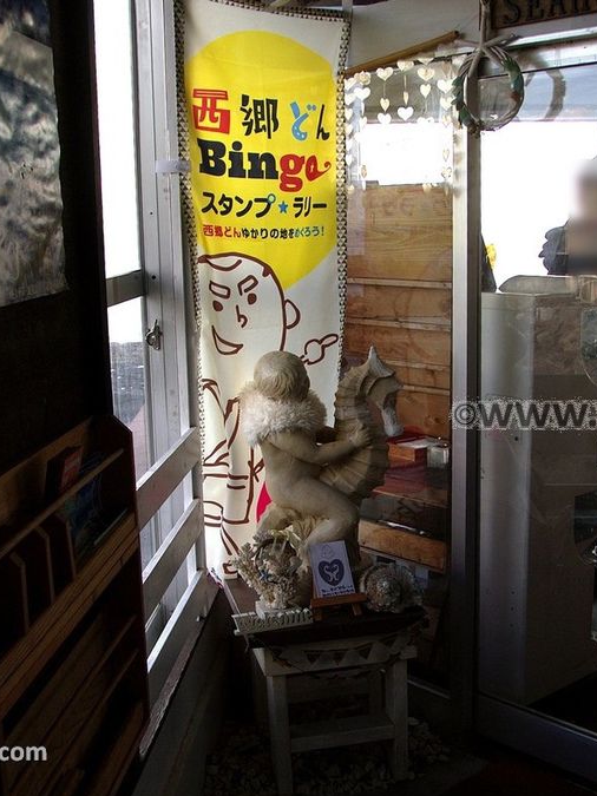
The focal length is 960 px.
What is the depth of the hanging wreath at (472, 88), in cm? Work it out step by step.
Opposite edges: (489, 42), (489, 132)
True span ≈ 24.8 cm
Span in pixels = 132 - 42 = 90 px
Depth = focal length · true span / span in pixels = 960 · 24.8 / 90 = 264.5 cm
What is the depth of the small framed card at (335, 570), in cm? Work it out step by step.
Opposite edges: (328, 542), (336, 600)
True span ≈ 16.2 cm
Span in pixels = √((336 - 328)² + (600 - 542)²) = 59 px
Depth = focal length · true span / span in pixels = 960 · 16.2 / 59 = 263.6 cm
